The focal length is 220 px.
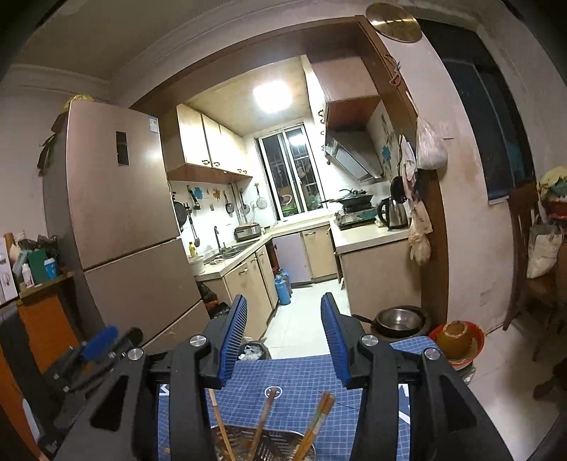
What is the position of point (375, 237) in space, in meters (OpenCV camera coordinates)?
(0.564, -0.028, 1.240)

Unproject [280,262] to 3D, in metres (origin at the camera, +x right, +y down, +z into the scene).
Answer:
(-0.029, 0.280, 2.872)

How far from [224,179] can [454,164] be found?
2.516 meters

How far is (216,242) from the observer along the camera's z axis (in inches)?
96.44

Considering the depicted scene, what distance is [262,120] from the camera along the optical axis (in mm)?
2628

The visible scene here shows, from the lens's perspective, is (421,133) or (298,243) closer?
(421,133)

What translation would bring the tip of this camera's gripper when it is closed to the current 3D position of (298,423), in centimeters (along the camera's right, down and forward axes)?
(2.9, 30.5, 17.4)

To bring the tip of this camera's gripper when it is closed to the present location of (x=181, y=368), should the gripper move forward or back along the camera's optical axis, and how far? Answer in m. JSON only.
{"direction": "back", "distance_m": 0.070}

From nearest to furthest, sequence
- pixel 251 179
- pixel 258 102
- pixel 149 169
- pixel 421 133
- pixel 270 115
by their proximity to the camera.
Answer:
pixel 421 133 → pixel 149 169 → pixel 258 102 → pixel 270 115 → pixel 251 179

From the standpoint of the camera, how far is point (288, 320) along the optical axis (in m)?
2.113

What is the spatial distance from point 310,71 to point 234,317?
5.478 ft

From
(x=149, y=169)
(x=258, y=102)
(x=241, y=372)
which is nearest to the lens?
(x=241, y=372)

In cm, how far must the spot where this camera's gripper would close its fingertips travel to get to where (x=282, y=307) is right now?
241.2

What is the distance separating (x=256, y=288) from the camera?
1.959 m

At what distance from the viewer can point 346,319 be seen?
90mm

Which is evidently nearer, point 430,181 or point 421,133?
point 421,133

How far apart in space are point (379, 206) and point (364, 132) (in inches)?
33.03

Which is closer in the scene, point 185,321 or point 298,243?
point 185,321

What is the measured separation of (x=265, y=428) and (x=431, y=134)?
1201mm

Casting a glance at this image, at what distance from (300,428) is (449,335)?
3.033ft

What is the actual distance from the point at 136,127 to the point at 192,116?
1131 millimetres

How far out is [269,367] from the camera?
0.500 m

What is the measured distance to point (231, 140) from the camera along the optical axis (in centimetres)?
253.0

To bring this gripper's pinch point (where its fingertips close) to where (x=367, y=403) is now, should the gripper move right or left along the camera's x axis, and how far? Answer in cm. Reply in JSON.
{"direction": "right", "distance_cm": 2.3}

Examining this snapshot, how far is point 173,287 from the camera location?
0.902 metres

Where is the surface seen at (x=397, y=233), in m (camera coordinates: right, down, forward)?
(0.687, -0.048, 1.176)

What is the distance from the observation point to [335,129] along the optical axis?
166.4 centimetres
